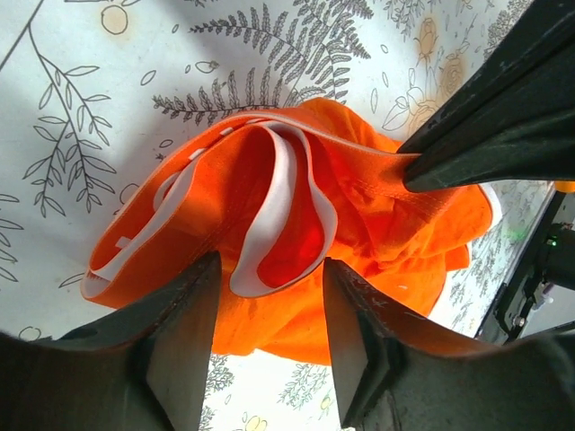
Of the point at column 1, row 100 and the point at column 542, row 250, which one is farther from the camera?
[1] the point at column 1, row 100
[2] the point at column 542, row 250
[2]
What's the range from the camera to the point at column 269, row 204?
[1] 272 mm
[2] 58 mm
[3] 125 mm
[3]
What's the depth to the point at column 104, row 276?
[1] 79 mm
[2] 34 mm
[3] 120 mm
[4] 52 mm
[3]
Compare the depth of the point at column 257, row 66 and the point at column 183, row 206; which is closer to the camera?
[1] the point at column 257, row 66
[2] the point at column 183, row 206
[2]
Find the depth of the point at column 271, row 200.
[1] 126 mm
[2] 12 mm
[3] 58 mm
[4] 26 mm
[1]
